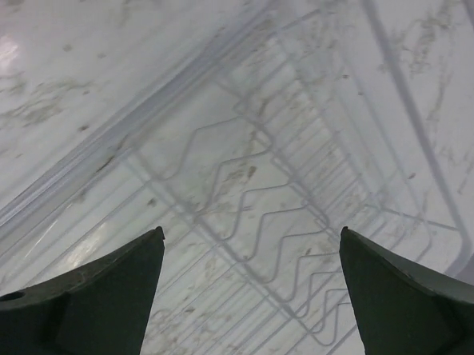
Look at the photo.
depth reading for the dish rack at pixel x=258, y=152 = 31.7 cm
